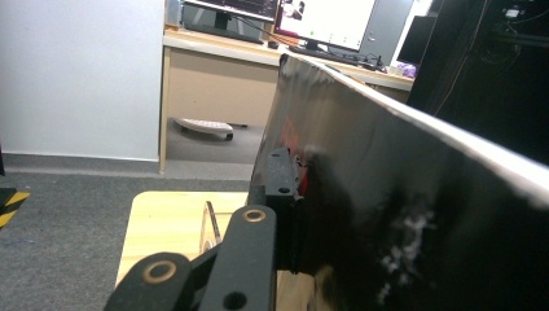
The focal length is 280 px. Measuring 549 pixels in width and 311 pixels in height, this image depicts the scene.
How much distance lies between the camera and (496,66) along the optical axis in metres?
1.386

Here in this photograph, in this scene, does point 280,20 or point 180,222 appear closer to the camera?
point 180,222

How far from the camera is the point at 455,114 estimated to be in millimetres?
1536

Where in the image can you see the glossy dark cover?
[402, 207]

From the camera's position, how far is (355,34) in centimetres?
182.5

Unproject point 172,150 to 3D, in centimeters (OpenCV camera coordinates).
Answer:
(-64.1, -2.9, 176.2)

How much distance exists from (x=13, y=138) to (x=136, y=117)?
53.5 cm

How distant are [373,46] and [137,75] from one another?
7.272 feet

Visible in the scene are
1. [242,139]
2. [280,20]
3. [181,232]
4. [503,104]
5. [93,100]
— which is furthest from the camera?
[242,139]

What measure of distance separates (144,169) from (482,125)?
1822 mm

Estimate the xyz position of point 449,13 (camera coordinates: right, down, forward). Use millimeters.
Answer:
(897, -728, 1429)

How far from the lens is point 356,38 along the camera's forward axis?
72.48 inches

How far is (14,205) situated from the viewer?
3.695 feet

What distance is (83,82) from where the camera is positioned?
4.065 ft

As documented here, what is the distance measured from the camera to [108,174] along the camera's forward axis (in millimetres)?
1425

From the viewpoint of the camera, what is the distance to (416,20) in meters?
2.067

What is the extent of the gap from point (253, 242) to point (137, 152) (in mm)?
1571

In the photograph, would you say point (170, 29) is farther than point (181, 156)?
No
